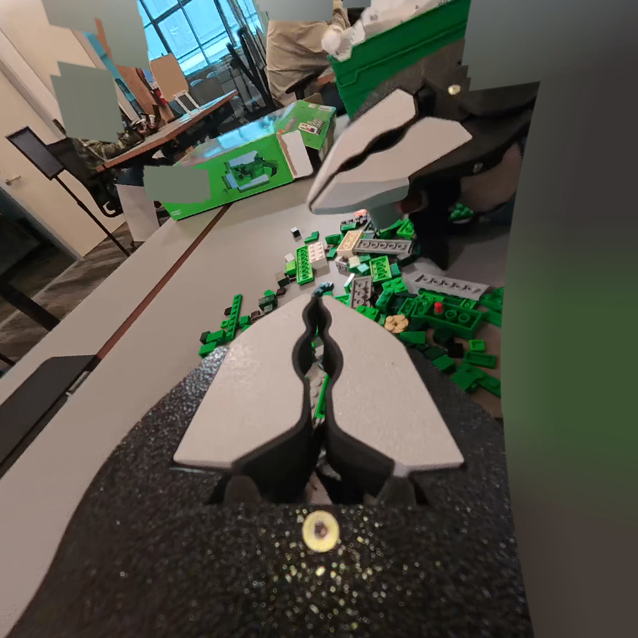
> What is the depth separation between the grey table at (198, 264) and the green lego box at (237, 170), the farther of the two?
9.2cm.
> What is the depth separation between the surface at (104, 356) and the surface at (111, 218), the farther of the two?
354.8cm.
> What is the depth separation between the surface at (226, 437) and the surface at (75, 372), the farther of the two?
25.5cm.
